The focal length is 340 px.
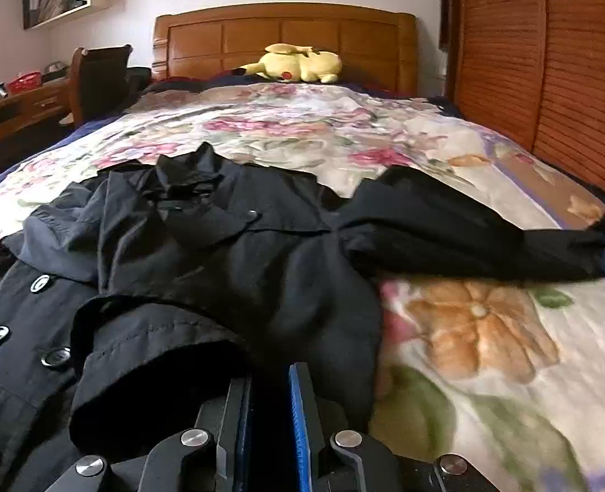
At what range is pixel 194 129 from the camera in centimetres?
88.5

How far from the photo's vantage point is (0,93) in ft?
3.602

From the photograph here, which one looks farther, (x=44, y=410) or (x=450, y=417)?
(x=450, y=417)

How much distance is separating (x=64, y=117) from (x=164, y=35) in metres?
0.691

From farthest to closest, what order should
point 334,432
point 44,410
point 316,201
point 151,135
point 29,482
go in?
point 151,135 > point 316,201 > point 44,410 > point 29,482 > point 334,432

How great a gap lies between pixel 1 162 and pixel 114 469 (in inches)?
67.37

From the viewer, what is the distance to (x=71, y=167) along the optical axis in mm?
669

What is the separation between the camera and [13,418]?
5.30 inches

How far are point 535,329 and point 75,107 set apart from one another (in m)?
1.458

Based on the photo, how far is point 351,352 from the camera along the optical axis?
0.709 ft

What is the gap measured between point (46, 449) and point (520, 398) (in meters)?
0.298

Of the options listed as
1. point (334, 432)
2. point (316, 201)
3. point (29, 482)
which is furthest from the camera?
point (316, 201)

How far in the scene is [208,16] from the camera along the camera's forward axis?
152.7 cm

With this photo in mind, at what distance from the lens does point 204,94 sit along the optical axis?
1.351m

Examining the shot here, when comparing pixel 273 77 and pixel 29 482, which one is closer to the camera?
pixel 29 482

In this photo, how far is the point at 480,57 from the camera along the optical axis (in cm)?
109.4

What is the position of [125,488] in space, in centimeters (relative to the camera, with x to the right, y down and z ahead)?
(-3.8, 5.3, 5.6)

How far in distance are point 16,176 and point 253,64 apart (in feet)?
3.714

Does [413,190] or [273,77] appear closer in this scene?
[413,190]

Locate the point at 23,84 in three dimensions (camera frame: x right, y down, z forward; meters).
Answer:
(-1.411, -0.912, 1.246)

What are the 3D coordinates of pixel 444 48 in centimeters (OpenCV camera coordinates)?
(79.2, -109.2, 158.4)

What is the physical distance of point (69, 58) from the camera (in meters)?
1.625

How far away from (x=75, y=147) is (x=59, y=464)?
0.977 metres
